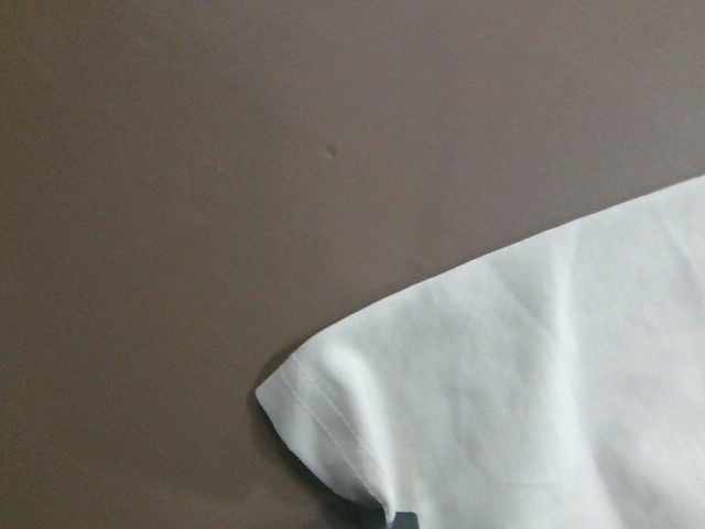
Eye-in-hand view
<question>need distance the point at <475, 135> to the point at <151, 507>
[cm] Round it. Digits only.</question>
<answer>16</answer>
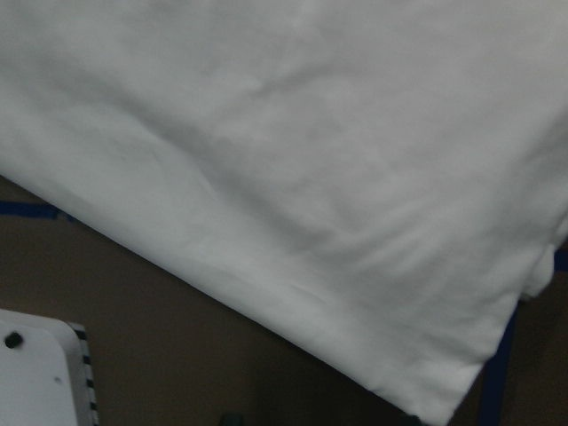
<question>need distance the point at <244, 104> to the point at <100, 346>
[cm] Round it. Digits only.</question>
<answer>17</answer>
